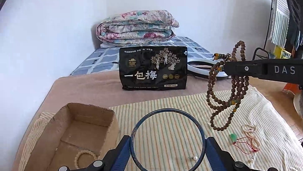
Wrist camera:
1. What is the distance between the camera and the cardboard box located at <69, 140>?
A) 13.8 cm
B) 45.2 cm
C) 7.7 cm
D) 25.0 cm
D
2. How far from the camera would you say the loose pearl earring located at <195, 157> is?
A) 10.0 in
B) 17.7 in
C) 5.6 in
A
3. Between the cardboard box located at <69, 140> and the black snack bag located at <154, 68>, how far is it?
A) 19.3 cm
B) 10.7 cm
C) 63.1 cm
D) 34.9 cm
D
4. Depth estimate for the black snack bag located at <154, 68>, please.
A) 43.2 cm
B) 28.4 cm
A
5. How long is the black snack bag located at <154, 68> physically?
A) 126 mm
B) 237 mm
B
